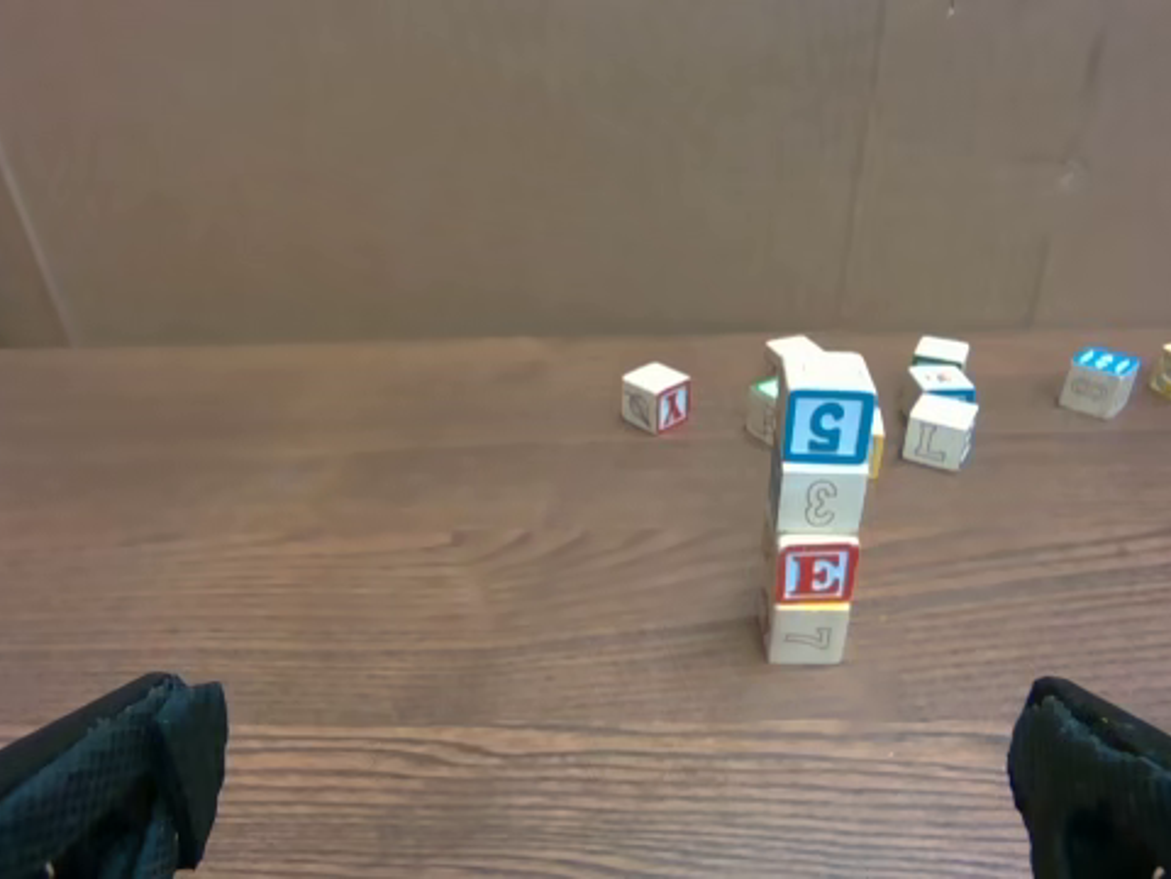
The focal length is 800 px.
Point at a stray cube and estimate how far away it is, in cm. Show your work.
Pixel: (1103, 374)
Edges: (1089, 413), (1109, 352)
Size in pixels = sqrt((1109 - 1089)**2 + (413 - 352)**2) = 64 px
Physical size ~ 3.8 cm
Distance from the camera = focal length * physical size / size in pixels = 800 * 3.8 / 64 = 47.5 cm
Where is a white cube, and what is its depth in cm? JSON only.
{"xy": [945, 352], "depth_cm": 49.6}
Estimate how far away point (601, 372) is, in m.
0.562
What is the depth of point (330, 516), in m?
0.421
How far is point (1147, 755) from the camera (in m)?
0.071
